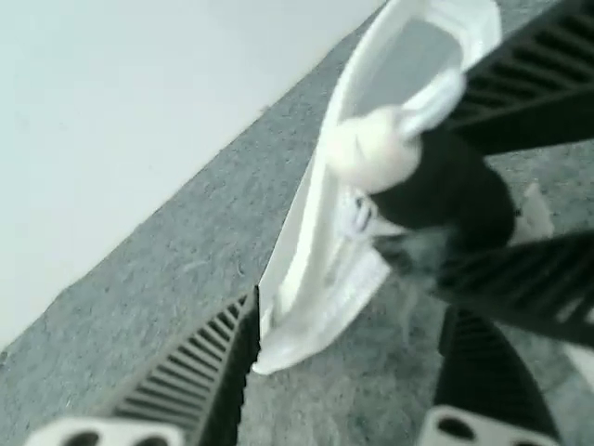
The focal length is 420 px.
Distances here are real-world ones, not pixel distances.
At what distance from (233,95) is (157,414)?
406 mm

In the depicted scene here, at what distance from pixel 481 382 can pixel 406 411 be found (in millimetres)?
139

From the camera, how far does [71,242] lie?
43.0 cm

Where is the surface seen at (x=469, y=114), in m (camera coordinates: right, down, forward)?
(0.036, -0.023, 0.087)

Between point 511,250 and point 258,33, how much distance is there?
41.4 centimetres

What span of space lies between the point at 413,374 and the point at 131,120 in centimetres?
34.0

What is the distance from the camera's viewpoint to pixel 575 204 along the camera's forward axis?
0.216 meters

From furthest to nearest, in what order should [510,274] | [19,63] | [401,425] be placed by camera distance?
[19,63] > [401,425] > [510,274]

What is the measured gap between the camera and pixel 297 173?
0.361 m

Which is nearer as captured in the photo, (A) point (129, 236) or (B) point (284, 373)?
(B) point (284, 373)

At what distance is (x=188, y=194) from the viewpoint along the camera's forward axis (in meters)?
0.430

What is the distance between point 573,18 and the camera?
6.6 centimetres

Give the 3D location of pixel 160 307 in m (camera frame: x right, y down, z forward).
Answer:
(-0.116, 0.068, 0.357)

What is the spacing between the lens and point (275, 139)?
0.406 meters

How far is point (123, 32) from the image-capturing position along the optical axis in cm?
36.6

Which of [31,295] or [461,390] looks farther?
[31,295]

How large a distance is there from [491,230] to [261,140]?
0.352 m

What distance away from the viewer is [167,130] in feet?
1.399

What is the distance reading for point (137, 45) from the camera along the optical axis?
0.376 m

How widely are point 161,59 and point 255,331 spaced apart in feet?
1.146

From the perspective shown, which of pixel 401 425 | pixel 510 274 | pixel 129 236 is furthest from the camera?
pixel 129 236

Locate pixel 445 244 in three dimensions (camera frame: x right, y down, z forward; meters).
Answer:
(0.028, 0.003, 0.080)

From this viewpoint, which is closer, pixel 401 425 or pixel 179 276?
pixel 401 425
